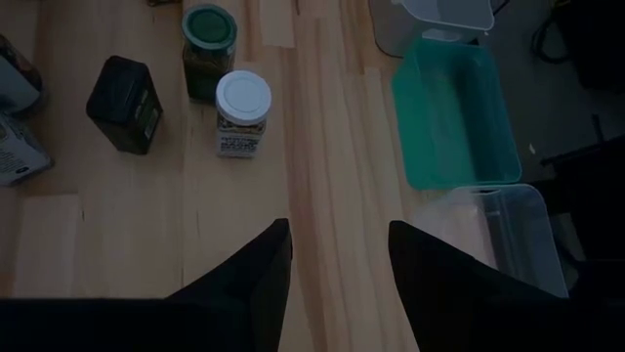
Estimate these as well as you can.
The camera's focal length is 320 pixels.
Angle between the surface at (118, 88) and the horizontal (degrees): 2
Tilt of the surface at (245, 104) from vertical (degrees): 85
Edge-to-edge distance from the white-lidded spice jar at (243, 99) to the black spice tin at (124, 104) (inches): 2
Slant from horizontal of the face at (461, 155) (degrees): 5
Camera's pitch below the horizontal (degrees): 67
